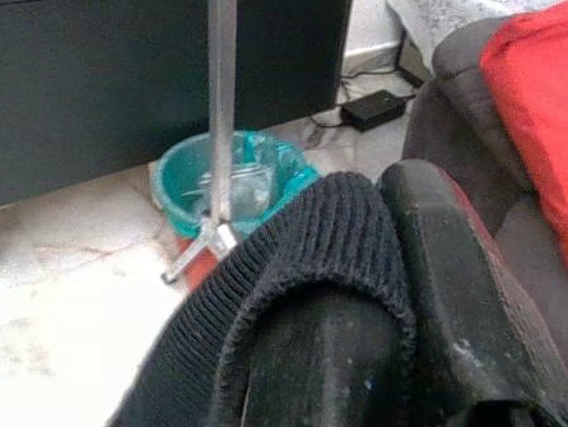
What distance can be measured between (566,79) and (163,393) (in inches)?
21.68

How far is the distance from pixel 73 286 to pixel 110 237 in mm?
131

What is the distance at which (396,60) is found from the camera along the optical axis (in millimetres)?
1631

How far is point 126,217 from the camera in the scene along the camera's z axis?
1120 mm

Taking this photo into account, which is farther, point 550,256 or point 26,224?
point 26,224

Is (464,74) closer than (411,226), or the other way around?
(411,226)

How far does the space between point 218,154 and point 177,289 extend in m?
0.447

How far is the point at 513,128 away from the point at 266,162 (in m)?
0.463

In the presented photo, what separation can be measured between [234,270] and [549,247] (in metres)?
0.619

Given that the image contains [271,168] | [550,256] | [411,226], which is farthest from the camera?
[271,168]

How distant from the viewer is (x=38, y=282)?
98.4 centimetres

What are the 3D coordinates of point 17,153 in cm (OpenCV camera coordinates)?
(-39.6, -8.9, 79.1)

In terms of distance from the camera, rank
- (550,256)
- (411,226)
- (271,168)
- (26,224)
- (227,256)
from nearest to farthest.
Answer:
1. (411,226)
2. (227,256)
3. (550,256)
4. (271,168)
5. (26,224)

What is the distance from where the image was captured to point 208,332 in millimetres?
96

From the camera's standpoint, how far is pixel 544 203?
0.574 meters

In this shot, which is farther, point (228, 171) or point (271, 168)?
point (271, 168)

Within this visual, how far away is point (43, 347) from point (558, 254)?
2.637 ft

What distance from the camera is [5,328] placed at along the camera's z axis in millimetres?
913

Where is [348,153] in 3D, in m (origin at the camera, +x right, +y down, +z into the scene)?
(0.167, -0.155, 1.332)

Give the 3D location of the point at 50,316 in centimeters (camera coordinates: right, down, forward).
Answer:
(-41.1, 18.2, 93.4)

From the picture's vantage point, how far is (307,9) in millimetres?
905

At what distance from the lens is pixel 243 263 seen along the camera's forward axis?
0.088 m

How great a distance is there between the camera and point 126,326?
928 millimetres
